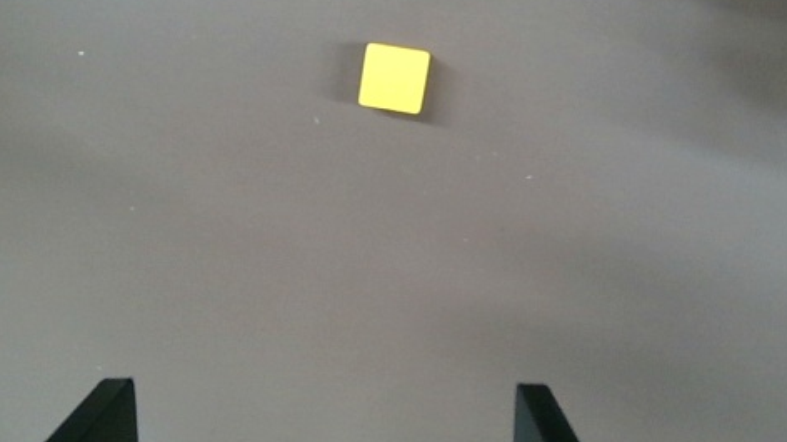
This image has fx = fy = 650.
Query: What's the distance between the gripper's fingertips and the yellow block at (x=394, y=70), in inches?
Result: approximately 14.8 in
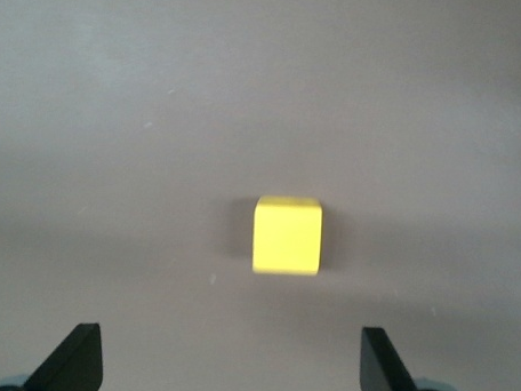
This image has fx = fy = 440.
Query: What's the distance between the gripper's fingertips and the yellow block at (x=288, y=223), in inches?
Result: approximately 6.9 in
